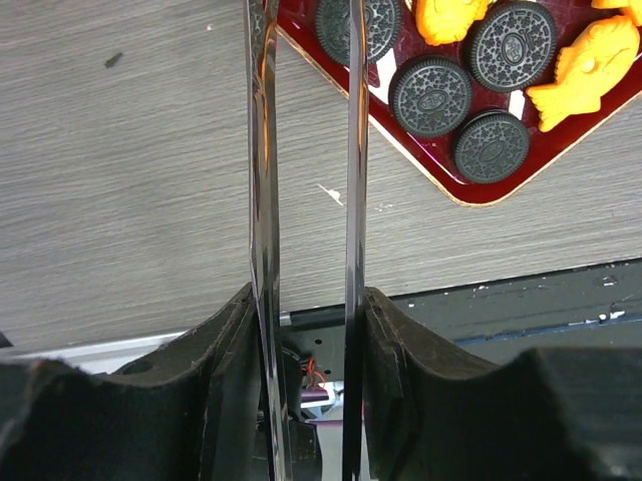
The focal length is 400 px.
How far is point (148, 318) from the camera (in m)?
0.341
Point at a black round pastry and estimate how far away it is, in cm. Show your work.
Location: (516, 37)
Opposite edges: (470, 46), (555, 46)
Span in the image = 555 - 470 = 85 px
Real span: about 4.6 cm
Distance = focal length * real span / span in the image = 400 * 4.6 / 85 = 21.6 cm
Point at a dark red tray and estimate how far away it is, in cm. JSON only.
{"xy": [428, 154], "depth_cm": 24.4}
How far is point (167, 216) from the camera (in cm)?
28.6
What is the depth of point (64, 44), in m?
0.225
